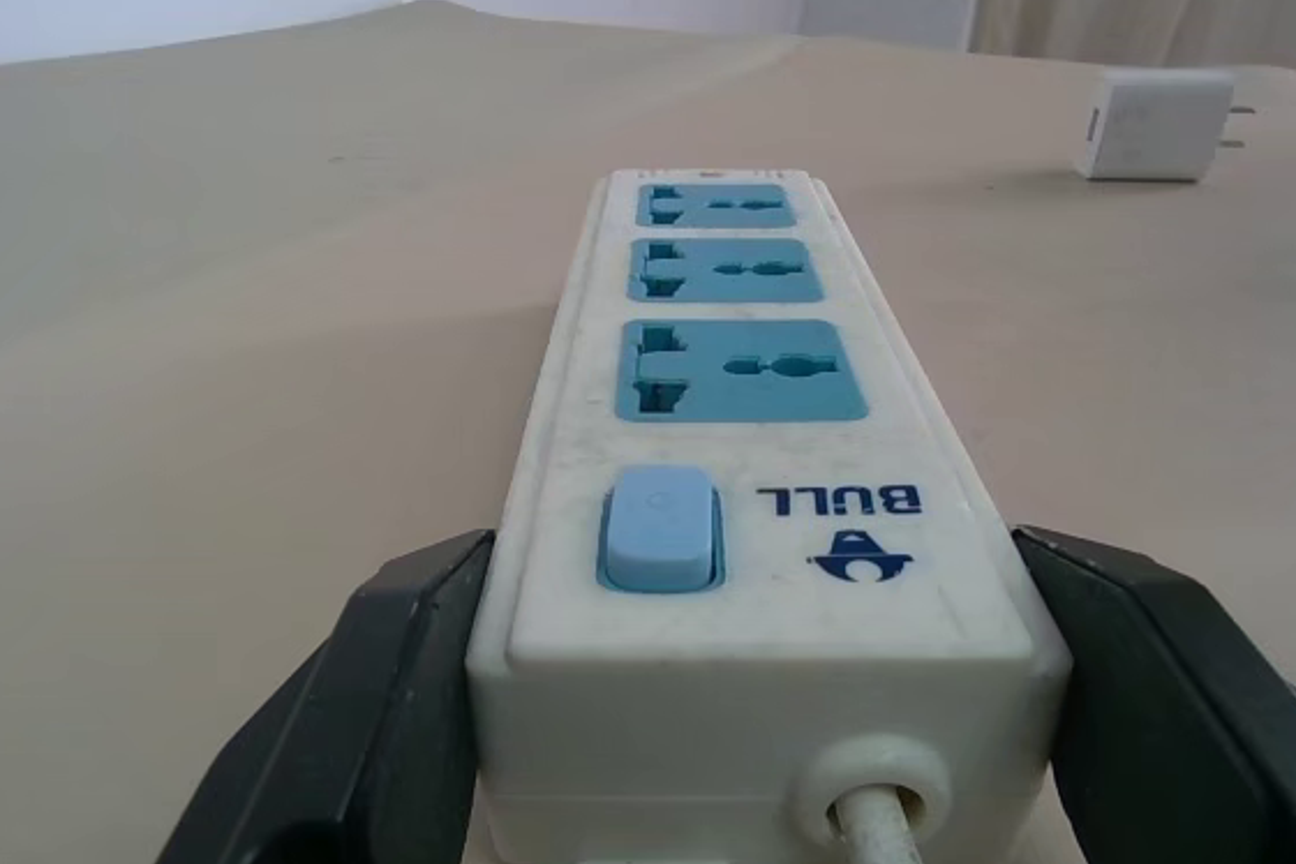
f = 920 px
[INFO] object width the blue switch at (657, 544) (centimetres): 1.1
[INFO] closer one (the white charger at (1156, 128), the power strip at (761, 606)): power strip
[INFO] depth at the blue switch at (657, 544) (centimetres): 9.1
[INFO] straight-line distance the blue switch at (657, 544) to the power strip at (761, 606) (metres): 0.012
